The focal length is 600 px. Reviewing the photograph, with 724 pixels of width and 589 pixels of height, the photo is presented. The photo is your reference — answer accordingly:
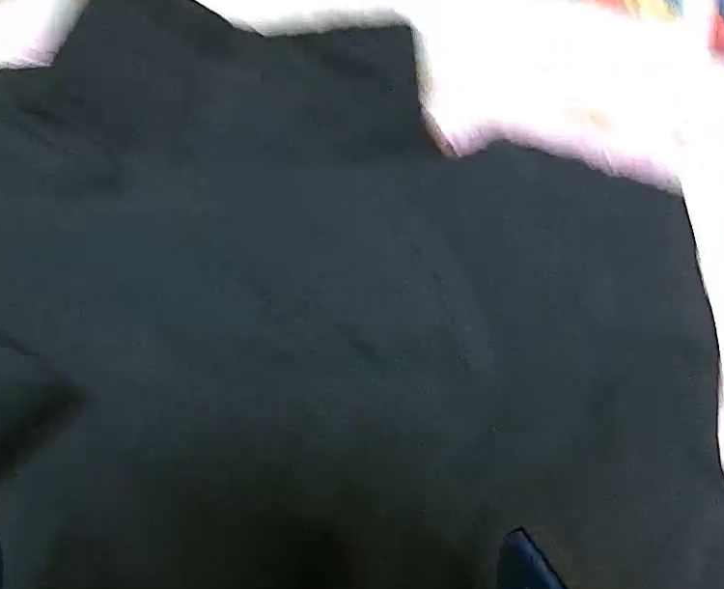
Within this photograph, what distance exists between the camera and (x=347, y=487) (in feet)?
0.542

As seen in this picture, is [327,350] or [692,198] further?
[692,198]

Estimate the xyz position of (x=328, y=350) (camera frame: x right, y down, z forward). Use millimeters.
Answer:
(-11, 18, 197)

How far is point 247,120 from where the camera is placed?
1.071 feet

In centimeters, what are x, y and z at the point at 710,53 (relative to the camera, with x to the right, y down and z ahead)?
(37.1, -25.3, 50.9)

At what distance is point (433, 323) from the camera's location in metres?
0.219

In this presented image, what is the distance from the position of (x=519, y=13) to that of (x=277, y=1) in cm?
23.9

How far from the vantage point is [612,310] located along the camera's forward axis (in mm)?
227

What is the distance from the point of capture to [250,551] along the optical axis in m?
0.147

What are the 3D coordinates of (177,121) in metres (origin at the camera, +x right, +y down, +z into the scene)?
(-0.101, -0.101, 0.322)

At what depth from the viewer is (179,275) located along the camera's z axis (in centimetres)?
20.9

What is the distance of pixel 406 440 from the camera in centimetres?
18.1

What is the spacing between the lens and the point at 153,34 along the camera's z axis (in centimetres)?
32.2

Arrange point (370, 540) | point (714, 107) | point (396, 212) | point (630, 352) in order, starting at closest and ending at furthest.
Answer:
point (370, 540) < point (630, 352) < point (396, 212) < point (714, 107)

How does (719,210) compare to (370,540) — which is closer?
(370,540)

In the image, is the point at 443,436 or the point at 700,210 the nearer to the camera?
the point at 443,436

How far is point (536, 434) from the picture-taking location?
0.624ft

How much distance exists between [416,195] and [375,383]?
10.8 cm

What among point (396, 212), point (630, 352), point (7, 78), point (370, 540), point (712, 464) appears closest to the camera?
point (370, 540)

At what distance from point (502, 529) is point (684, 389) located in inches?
3.80

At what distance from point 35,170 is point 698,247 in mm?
359

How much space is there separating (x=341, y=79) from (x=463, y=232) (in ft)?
0.434

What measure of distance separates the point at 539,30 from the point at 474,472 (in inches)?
19.64
